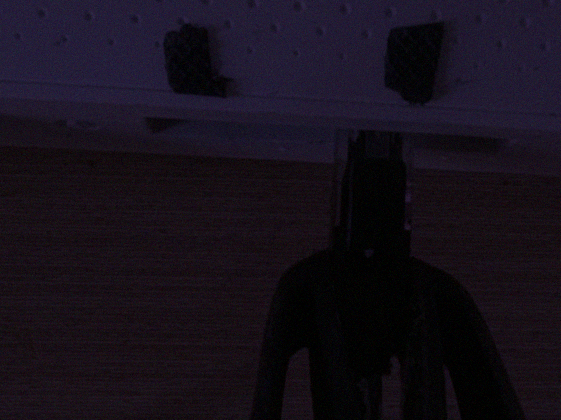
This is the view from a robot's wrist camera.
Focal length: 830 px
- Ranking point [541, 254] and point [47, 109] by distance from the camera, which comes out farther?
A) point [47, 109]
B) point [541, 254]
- B
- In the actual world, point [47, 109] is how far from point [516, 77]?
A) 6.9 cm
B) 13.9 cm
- A
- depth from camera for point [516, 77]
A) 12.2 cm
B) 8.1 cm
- A
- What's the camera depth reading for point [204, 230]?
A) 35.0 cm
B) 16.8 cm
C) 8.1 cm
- B
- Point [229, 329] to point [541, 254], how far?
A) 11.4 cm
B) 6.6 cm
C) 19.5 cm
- B
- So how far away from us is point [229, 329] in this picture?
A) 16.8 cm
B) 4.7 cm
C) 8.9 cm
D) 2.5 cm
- A
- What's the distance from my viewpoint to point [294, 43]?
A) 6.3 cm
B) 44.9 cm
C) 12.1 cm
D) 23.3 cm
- C
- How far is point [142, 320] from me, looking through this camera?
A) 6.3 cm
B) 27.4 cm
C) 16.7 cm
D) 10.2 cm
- C
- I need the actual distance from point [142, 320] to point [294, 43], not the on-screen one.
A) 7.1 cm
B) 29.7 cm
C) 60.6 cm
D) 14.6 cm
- A
